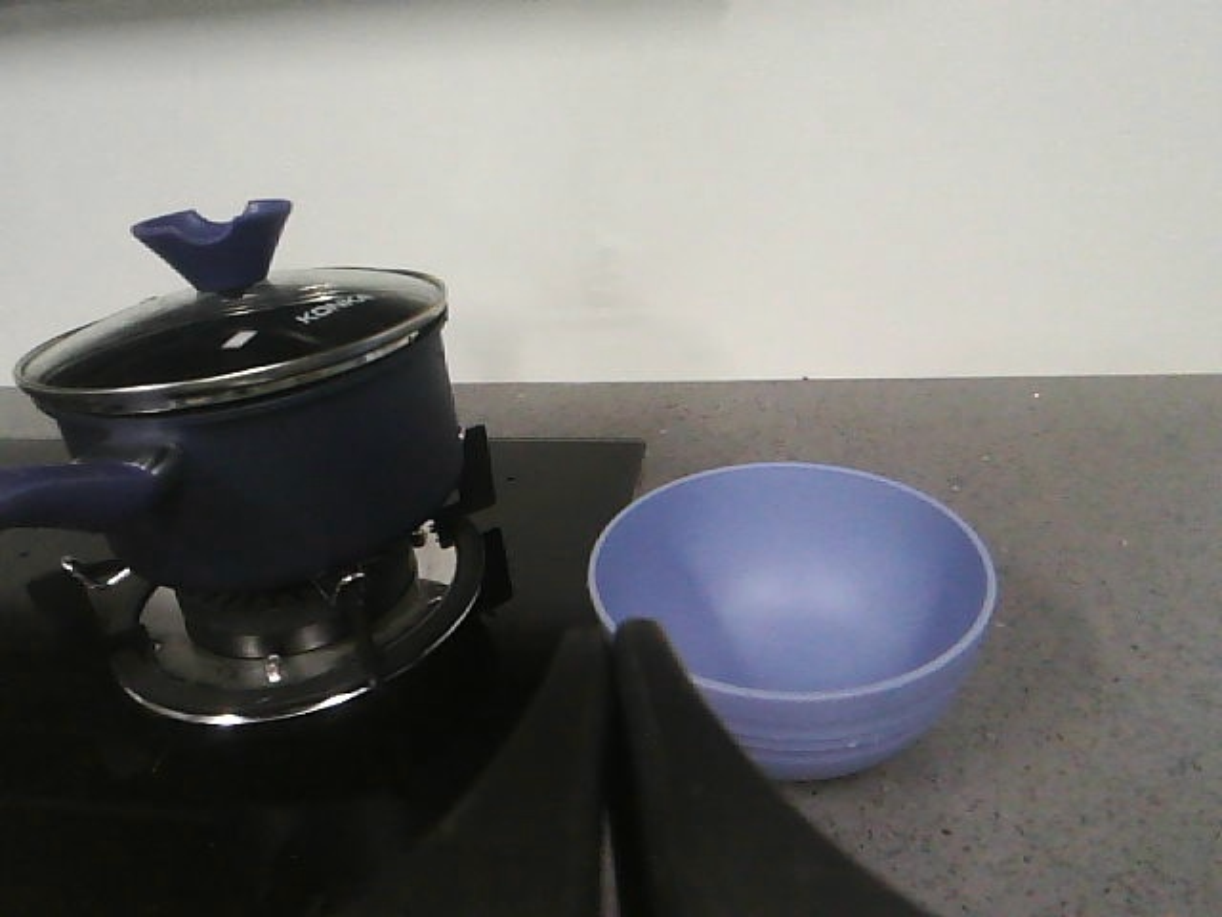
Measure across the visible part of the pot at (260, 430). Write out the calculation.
True size ~ 14.9 cm
Edge pixels: (231, 222), (231, 589)
Size in the image = 589 - 222 = 367 px
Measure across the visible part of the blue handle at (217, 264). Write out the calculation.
True size ~ 2.8 cm
Edge pixels: (212, 222), (221, 290)
Size in the image = sqrt((221 - 212)**2 + (290 - 222)**2) = 69 px
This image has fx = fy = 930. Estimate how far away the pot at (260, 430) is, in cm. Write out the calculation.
Distance = focal length * true size / size in the image = 930 * 14.9 / 367 = 37.8 cm
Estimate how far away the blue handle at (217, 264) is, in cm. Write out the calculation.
Distance = focal length * true size / size in the image = 930 * 2.8 / 69 = 37.7 cm
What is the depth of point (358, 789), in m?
0.364
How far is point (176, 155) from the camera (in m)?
0.666
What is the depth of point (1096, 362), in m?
0.642
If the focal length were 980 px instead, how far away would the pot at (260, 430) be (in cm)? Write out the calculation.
Distance = focal length * true size / size in the image = 980 * 14.9 / 367 = 39.8 cm
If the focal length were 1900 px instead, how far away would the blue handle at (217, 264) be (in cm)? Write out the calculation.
Distance = focal length * true size / size in the image = 1900 * 2.8 / 69 = 77.1 cm
